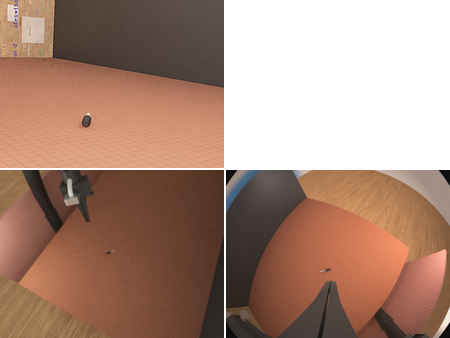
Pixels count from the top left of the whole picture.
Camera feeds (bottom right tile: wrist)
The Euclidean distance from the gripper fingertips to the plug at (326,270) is 28.9 centimetres.
